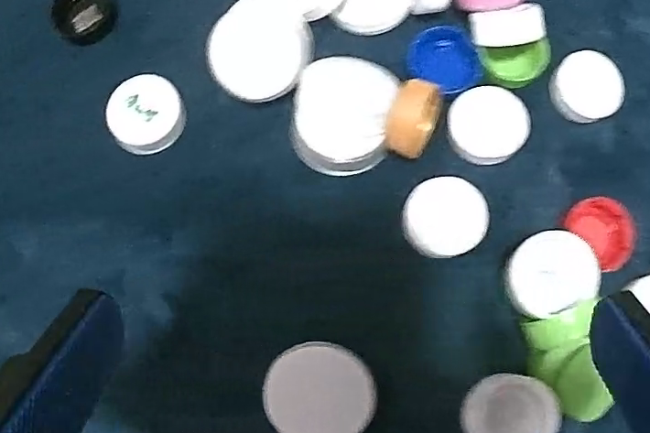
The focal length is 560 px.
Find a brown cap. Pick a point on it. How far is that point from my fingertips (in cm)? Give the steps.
Where the fingertips would meet: pixel (359, 281), depth ≈ 13.1 cm
Brown cap: pixel (412, 118), depth ≈ 19.8 cm
Ahead = object depth - fingertip depth = 19.8 - 13.1 = 6.7 cm
Right of the fingertips ≈ 1.8 cm
Down from the fingertips ≈ -4.1 cm
Total distance = √(ahead² + right² + down²) = √(6.7² + 1.8² + (-4.1)²) = 8.1 cm
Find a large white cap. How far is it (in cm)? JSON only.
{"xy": [509, 412], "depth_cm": 17.6}
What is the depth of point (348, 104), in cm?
20.5
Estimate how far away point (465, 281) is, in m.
0.201
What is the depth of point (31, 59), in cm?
21.6
